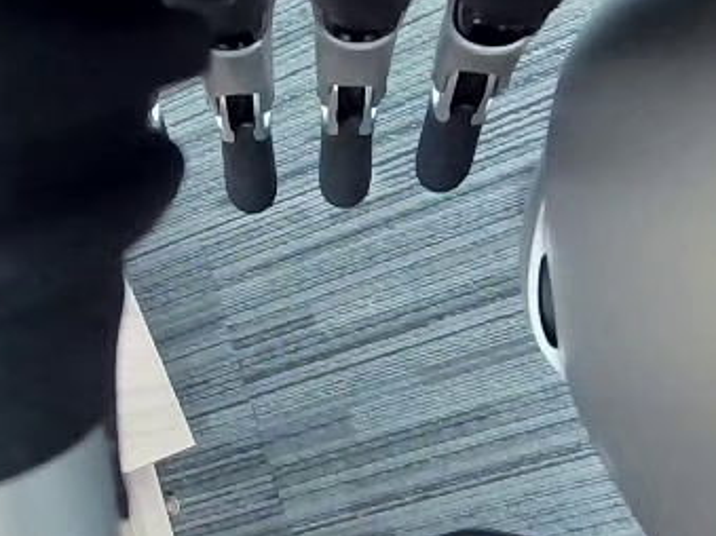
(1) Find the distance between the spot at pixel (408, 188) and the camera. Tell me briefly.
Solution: Somewhere near 619 mm.
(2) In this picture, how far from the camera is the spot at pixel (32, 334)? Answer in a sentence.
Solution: The camera is 61 mm from the spot at pixel (32, 334).
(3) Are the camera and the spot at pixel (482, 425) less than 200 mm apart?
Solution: Nope
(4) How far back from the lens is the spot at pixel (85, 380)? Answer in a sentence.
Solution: Its depth is about 70 mm.
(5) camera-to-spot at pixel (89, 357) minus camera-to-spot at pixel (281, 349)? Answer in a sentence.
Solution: That's about -551 mm.
